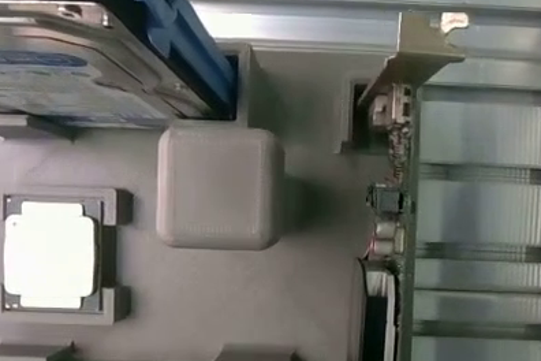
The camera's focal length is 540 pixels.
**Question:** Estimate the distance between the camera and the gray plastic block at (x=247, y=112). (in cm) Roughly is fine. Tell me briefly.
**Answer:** It's roughly 23 centimeters from the lens.

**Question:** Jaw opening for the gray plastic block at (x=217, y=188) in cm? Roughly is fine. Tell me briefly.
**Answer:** roughly 3 centimeters

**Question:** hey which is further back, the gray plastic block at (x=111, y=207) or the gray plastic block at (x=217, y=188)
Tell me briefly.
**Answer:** The gray plastic block at (x=111, y=207) is more distant.

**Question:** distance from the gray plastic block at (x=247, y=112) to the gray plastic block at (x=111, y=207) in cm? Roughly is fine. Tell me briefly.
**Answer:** About 8 centimeters, straight-line.

